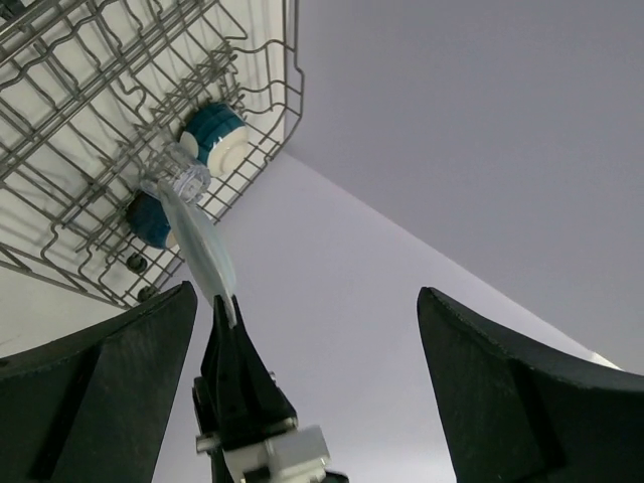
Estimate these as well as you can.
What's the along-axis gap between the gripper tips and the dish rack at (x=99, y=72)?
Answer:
11.9 in
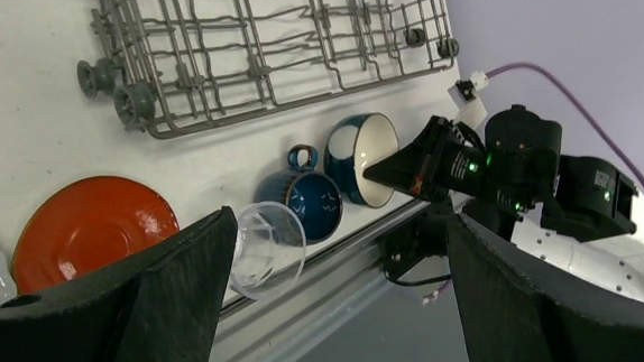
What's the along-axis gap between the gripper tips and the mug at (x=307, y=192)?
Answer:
7.9 in
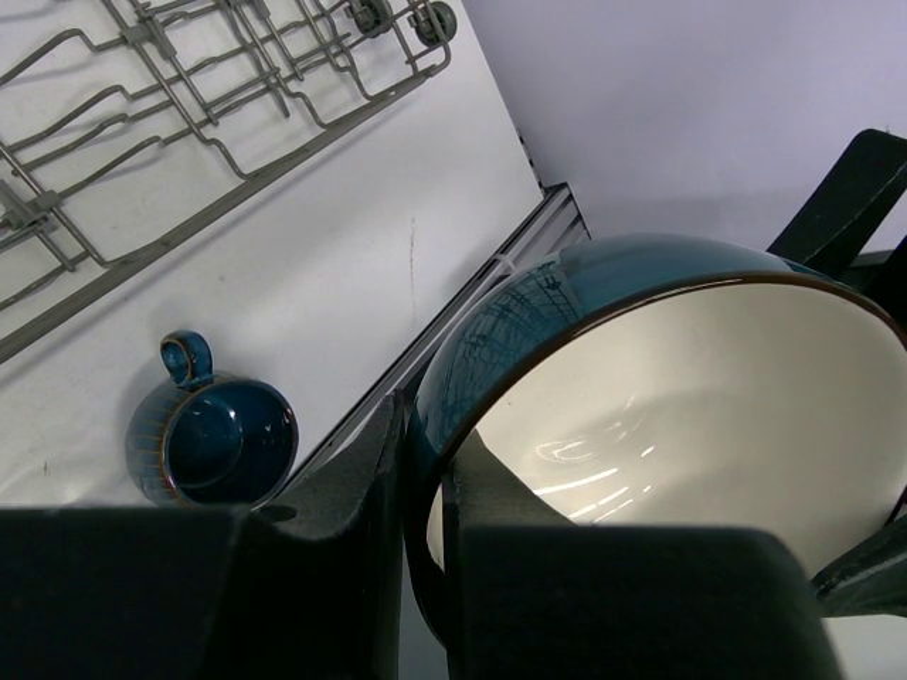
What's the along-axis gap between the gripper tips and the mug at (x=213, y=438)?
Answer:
3.6 in
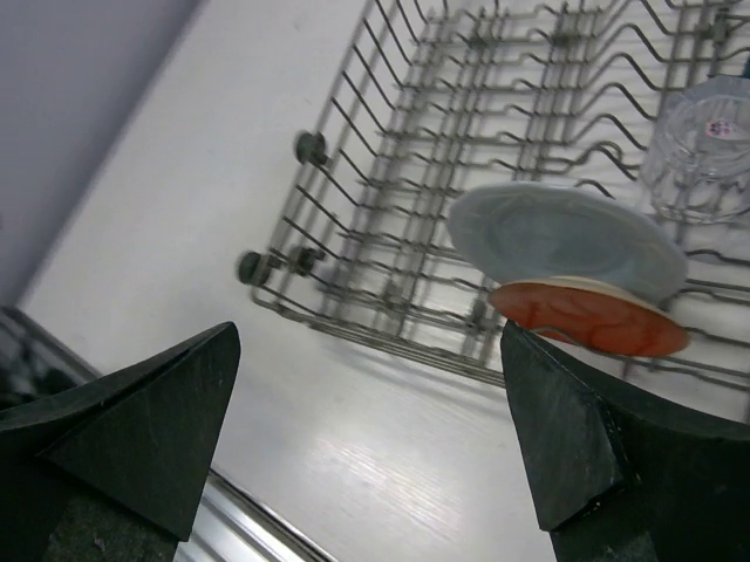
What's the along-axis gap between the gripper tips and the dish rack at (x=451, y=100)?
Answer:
13.9 in
